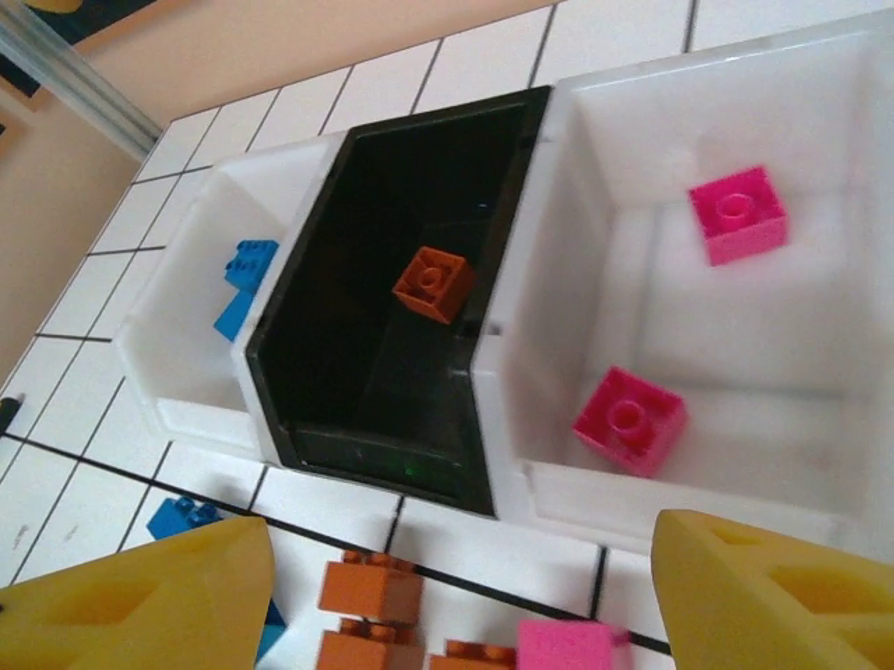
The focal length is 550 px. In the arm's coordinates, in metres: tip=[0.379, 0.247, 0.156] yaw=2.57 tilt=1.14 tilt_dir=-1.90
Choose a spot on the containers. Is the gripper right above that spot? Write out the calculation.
Containers: pixel (349, 363)
Spot straight below the gripper: (629, 633)
Offset right in the picture ≈ -0.120 m
Offset up in the picture ≈ 0.136 m
Picture right, in the arm's axes = (cos(yaw), sin(yaw)) = (cos(2.57), sin(2.57)) = (-0.841, 0.541)
Picture up, in the arm's axes = (-sin(yaw), cos(yaw)) = (-0.541, -0.841)
Move = offset right · picture right + offset up · picture up = -0.120 · (-0.841, 0.541) + 0.136 · (-0.541, -0.841) = (0.027, -0.179) m
Goal = tip + move = (0.379, 0.247) + (0.027, -0.179) = (0.406, 0.068) m
Distance to move = √(0.027² + (-0.179)²) = 0.181 m
Lined up (within 0.02 m)? 0.181 ≥ 0.02, so no
